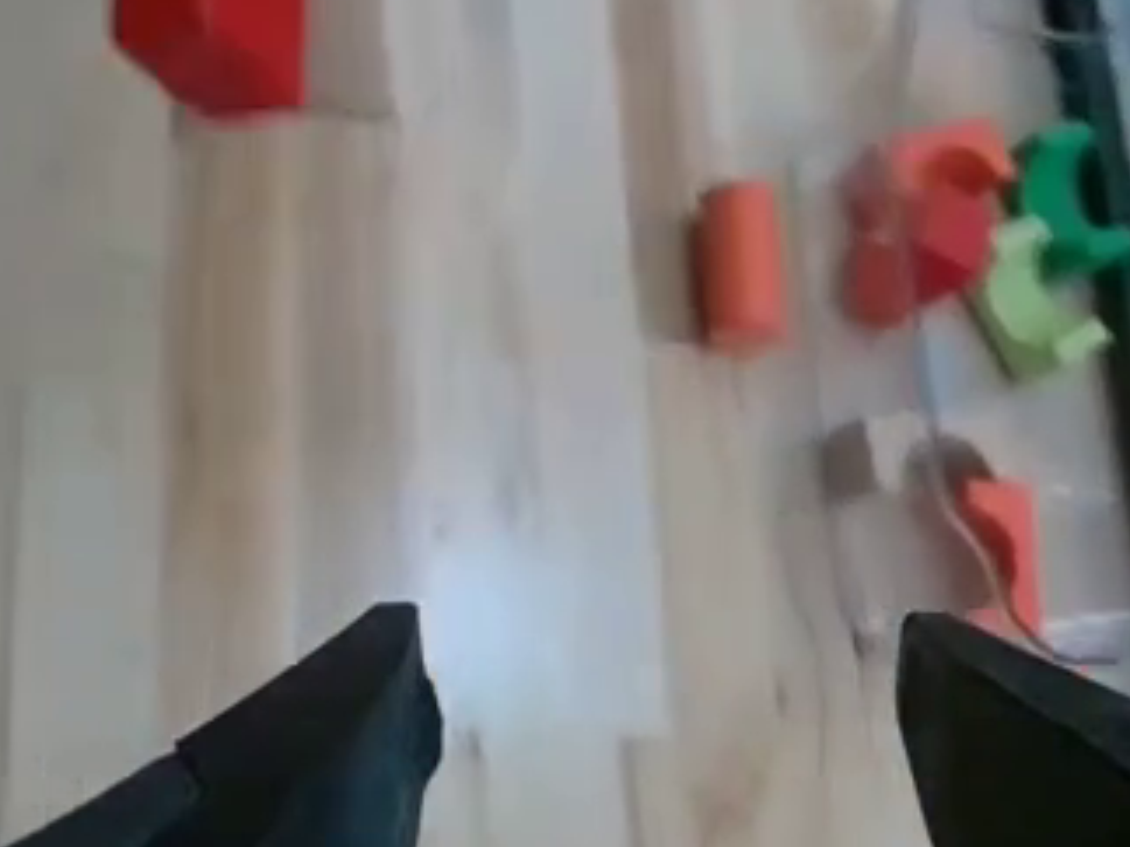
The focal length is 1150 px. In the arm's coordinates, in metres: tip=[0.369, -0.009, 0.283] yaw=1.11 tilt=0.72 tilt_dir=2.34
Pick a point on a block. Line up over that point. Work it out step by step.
Block: at (1044, 334)
Going straight down, the gripper lands at: (346, 780)
Offset right in the image ≈ 0.277 m
Offset up in the image ≈ 0.183 m
Image right, in the arm's axes = (cos(yaw), sin(yaw)) = (cos(1.11), sin(1.11)) = (0.445, 0.896)
Image up, in the arm's axes = (-sin(yaw), cos(yaw)) = (-0.896, 0.445)
Move = offset right × image right + offset up × image up = 0.277 × (0.445, 0.896) + 0.183 × (-0.896, 0.445) = (-0.041, 0.330) m
Goal = tip + move = (0.369, -0.009) + (-0.041, 0.330) = (0.328, 0.321) m
Length of the move = √((-0.041)² + 0.330²) = 0.333 m
Lined up to begin with (within 0.02 m)? 0.333 ≥ 0.02, so no
